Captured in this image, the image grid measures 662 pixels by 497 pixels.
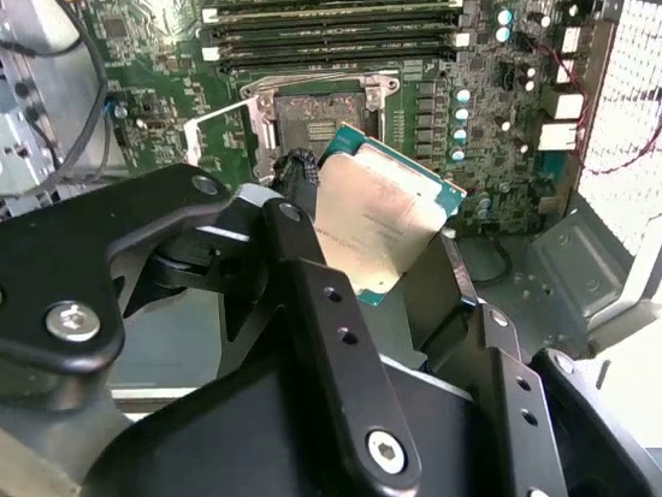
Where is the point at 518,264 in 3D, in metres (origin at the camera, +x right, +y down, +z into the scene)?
(0.132, 0.011, 0.335)

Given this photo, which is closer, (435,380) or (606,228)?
(435,380)

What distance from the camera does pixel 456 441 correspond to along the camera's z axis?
3.23 inches

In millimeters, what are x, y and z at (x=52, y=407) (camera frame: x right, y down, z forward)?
(-37, 21, 63)

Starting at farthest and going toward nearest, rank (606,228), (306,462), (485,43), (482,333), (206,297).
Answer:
(206,297), (485,43), (606,228), (482,333), (306,462)

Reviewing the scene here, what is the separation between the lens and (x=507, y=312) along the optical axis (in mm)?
300

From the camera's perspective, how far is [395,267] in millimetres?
166

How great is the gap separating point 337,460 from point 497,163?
310 millimetres

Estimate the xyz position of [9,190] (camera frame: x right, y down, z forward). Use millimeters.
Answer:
(-180, -32, 265)

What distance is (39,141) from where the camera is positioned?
1.140 ft

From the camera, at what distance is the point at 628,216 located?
0.246 m

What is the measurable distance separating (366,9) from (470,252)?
183 millimetres

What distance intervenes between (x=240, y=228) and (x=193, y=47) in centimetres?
23.4

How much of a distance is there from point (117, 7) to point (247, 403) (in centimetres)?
29.9

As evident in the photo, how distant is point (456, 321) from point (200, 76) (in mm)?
251

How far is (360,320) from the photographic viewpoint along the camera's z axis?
86mm

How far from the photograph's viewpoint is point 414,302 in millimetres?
154

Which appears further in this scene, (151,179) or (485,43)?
(485,43)

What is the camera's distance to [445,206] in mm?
154

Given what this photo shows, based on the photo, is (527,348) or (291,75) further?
(291,75)

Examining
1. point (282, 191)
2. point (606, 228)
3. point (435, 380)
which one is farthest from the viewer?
point (606, 228)

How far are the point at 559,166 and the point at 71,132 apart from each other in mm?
347

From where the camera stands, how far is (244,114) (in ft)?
1.056
